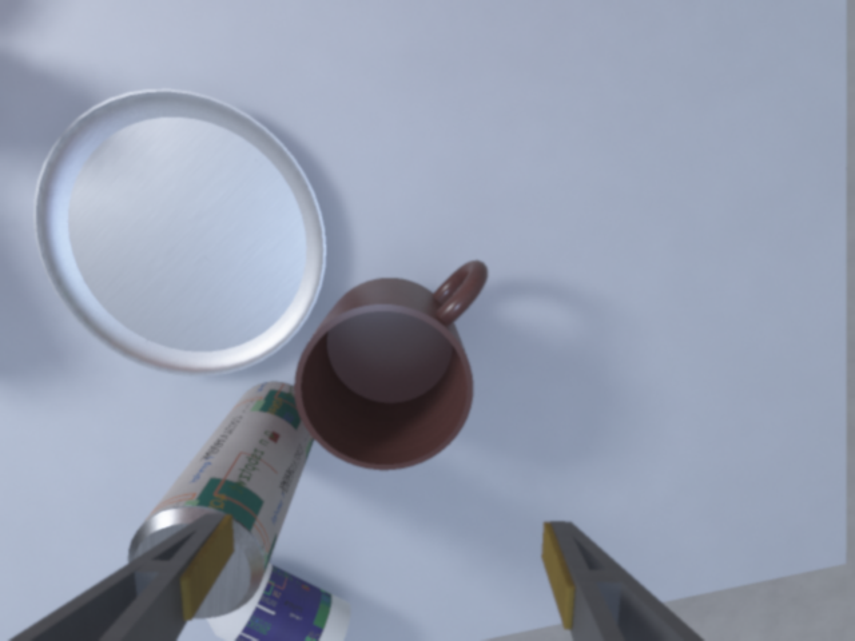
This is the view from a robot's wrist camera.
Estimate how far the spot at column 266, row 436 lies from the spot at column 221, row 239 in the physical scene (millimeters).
118 mm

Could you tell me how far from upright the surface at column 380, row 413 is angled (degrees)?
2°

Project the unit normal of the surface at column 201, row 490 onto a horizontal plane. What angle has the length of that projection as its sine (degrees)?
90°

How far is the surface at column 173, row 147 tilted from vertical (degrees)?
90°

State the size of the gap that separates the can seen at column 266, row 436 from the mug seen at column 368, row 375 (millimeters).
19 mm

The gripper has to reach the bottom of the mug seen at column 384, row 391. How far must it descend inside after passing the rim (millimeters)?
71 mm

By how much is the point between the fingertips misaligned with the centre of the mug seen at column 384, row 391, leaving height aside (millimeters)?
20 mm

